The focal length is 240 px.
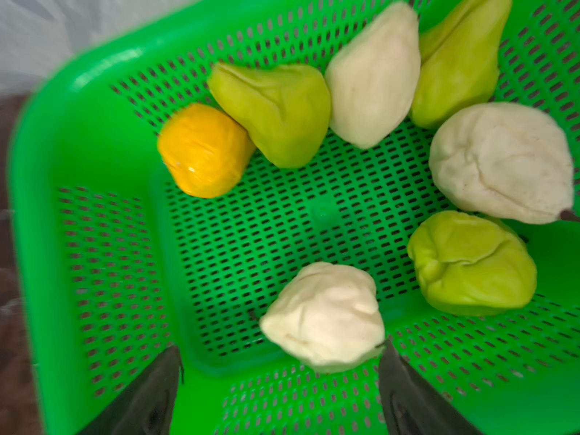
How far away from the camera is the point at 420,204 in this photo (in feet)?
0.730

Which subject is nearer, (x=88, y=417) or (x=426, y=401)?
(x=426, y=401)

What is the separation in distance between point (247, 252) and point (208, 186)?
2.89 inches

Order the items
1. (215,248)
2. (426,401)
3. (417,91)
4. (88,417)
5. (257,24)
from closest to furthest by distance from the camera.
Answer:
(426,401), (88,417), (257,24), (417,91), (215,248)

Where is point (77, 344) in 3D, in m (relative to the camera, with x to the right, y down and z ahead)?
(-0.124, 0.069, 0.135)

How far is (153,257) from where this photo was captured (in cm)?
20.8

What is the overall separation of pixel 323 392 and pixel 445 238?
0.418 feet

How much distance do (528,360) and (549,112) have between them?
15.4 cm

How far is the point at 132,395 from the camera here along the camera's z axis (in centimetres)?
6.7

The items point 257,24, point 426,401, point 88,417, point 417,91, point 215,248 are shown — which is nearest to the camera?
point 426,401

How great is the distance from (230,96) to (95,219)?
0.128 m

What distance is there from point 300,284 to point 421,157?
0.515ft

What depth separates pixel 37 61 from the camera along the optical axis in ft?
0.868

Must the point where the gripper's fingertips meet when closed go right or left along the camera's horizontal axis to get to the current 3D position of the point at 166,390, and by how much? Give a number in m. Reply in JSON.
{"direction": "left", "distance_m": 0.038}

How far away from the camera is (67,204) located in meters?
0.156

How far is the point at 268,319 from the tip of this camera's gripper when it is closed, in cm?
6.3

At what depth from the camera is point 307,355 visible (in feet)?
0.499

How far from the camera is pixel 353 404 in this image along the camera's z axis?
0.152 metres

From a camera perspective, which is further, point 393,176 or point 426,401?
point 393,176

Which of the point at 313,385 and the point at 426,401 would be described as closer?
the point at 426,401

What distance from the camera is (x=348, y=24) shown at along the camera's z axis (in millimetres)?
182

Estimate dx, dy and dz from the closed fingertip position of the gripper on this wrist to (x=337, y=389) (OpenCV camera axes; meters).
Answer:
(0.036, 0.056, 0.069)

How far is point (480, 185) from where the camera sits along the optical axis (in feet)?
0.577

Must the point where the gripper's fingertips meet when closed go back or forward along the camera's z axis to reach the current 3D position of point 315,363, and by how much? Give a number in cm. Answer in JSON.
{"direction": "forward", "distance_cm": 5.9}

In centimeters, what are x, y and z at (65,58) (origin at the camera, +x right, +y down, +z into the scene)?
(-25.9, -17.1, 26.8)

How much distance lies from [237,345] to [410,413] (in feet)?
0.554

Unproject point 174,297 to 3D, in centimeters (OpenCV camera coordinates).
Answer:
(-10.4, 6.7, 21.3)
